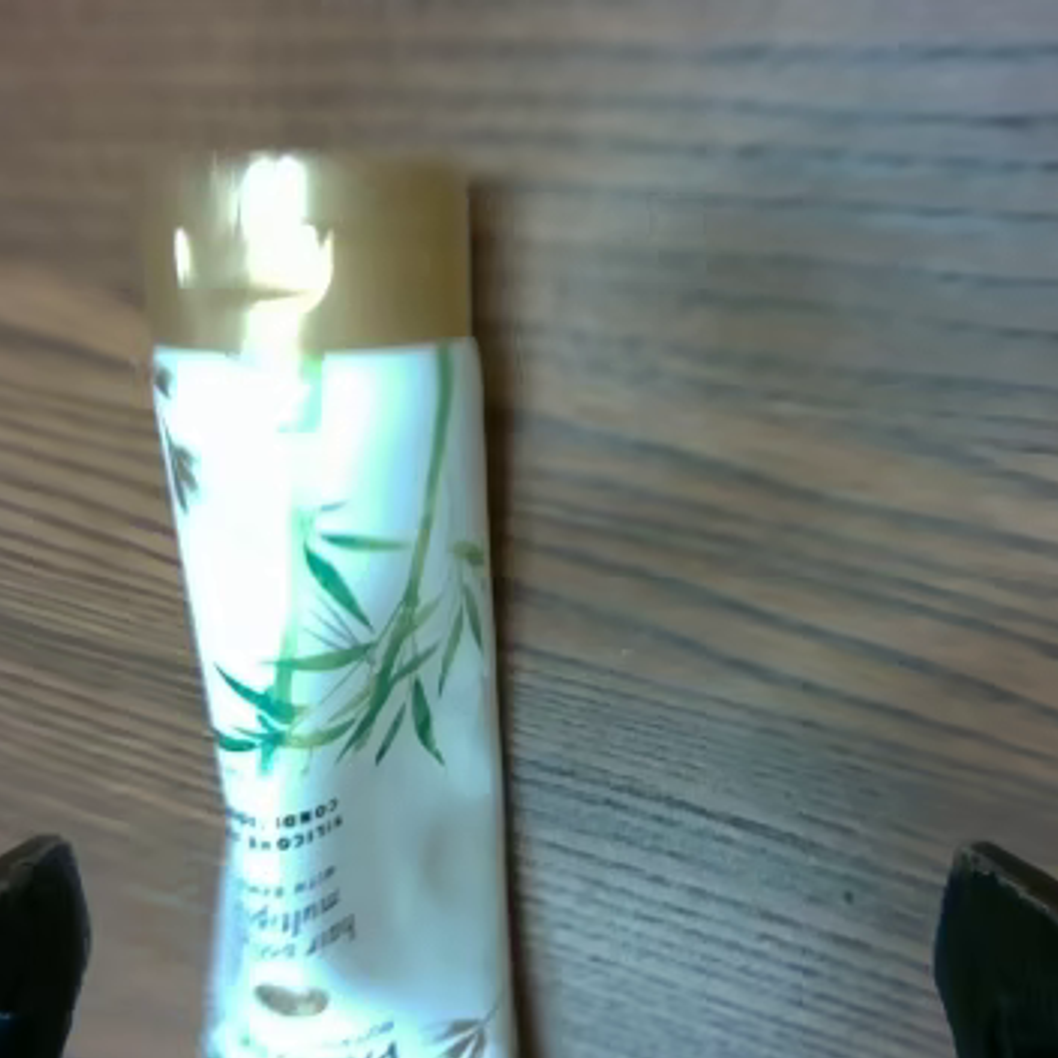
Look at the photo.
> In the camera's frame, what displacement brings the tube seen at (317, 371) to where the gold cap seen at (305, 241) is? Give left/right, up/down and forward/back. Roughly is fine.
Left by 1 mm, up by 17 mm and back by 4 mm.
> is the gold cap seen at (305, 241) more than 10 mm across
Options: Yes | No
Yes
